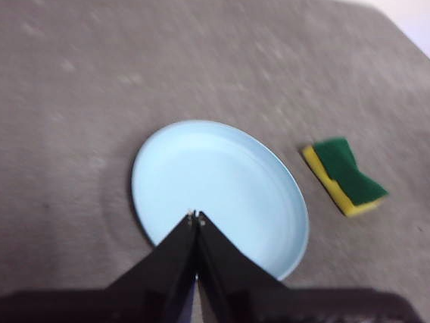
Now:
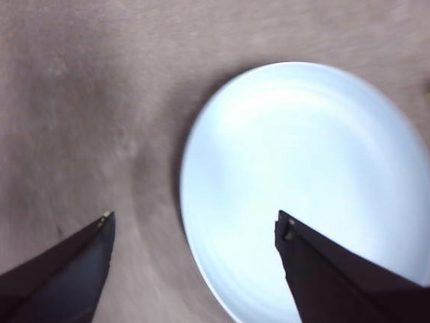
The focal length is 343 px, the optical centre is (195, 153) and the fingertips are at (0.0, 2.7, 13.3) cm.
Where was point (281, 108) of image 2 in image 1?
[201, 149]
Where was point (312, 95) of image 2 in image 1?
[221, 143]
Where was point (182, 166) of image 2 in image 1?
[133, 174]
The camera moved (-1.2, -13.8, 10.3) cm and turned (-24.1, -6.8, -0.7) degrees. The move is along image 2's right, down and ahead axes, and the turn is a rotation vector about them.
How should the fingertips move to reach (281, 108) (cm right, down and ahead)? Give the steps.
Match in image 1: (201, 149)
Lens distortion: small
Without the rotation = (201, 149) rotated by (24.1, 6.8, 0.7) degrees = (246, -6)
Disparity in y = -6 - 108 = -114 px
Pixels from centre = -6 - 153 = -159 px
Depth = (focal length × move down - pixels from centre × move ahead) / disparity = (343 × (-13.8) - (-159) × 10.3) / (-114) = (-4733.4 - (-1637.7)) / (-114) = -3095.7 / (-114) = 27.2 cm
Right of the camera = (x - centre x) × depth / focal length = (281 - 195) × 27.2 / 343 = 6.8 cm
Down from the camera = (y - centre y) × depth / focal length = (108 - 153) × 27.2 / 343 = -3.6 cm
Offset = (right, down, depth) - fingertips = (6.8, -3.6, 27.2) - (0.0, 2.7, 13.3) = (6.8, -6.3, 13.9) cm
Is that point where the fingertips would close? no
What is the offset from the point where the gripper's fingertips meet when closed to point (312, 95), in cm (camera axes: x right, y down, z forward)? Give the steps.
Match in image 1: (221, 143)
Lens distortion: small
Without the rotation = (221, 143) rotated by (24.1, 6.8, 0.7) degrees = (270, -14)
Disparity in y = -14 - 95 = -109 px
Pixels from centre = -14 - 153 = -167 px
Depth = (focal length × move down - pixels from centre × move ahead) / disparity = (343 × (-13.8) - (-167) × 10.3) / (-109) = (-4733.4 - (-1720.1)) / (-109) = -3013.3 / (-109) = 27.6 cm
Right of the camera = (x - centre x) × depth / focal length = (312 - 195) × 27.6 / 343 = 9.4 cm
Down from the camera = (y - centre y) × depth / focal length = (95 - 153) × 27.6 / 343 = -4.7 cm
Offset = (right, down, depth) - fingertips = (9.4, -4.7, 27.6) - (0.0, 2.7, 13.3) = (9.4, -7.4, 14.3) cm
Is that point where the fingertips would close? no
